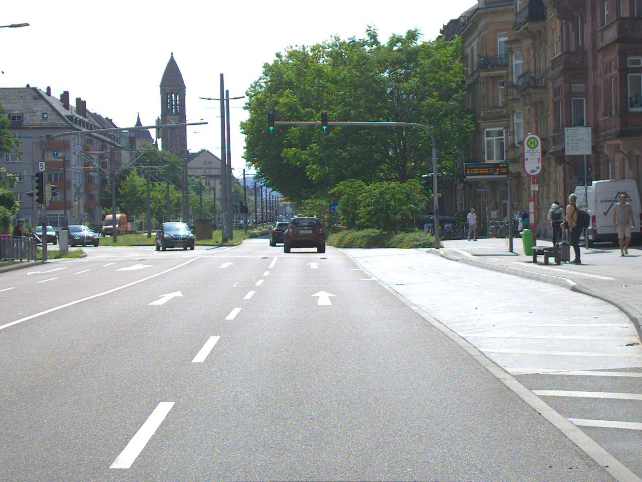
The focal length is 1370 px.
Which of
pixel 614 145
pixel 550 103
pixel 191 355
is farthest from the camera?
pixel 550 103

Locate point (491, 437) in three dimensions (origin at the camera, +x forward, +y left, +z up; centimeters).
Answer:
(957, -119, -136)

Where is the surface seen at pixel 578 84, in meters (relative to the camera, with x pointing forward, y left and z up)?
(63.13, -11.86, 7.13)

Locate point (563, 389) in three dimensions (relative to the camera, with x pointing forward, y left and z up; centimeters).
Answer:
(1201, -213, -129)

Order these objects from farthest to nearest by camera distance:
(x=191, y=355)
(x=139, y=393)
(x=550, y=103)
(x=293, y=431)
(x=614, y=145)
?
(x=550, y=103), (x=614, y=145), (x=191, y=355), (x=139, y=393), (x=293, y=431)

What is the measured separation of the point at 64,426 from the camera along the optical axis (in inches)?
390

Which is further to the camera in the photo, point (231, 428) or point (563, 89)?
point (563, 89)

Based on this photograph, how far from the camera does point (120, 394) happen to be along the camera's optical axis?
11.8 metres

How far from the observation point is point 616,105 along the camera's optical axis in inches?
2165

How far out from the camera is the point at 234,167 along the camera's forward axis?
8003 cm

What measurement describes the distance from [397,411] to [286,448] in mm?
1899

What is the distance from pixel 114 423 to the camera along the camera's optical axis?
10.1 meters

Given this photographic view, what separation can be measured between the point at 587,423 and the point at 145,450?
331 centimetres

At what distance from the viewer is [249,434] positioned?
9601 millimetres

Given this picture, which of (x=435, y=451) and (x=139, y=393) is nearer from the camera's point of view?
(x=435, y=451)

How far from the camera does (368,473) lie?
8.18 meters

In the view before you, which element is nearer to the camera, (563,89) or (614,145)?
(614,145)

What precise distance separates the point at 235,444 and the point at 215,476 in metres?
1.10

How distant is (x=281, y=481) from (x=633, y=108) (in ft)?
152

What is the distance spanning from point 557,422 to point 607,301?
12229 mm

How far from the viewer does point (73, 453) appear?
28.7ft

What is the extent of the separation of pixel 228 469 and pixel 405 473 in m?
1.07

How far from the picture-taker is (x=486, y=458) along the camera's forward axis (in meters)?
8.69
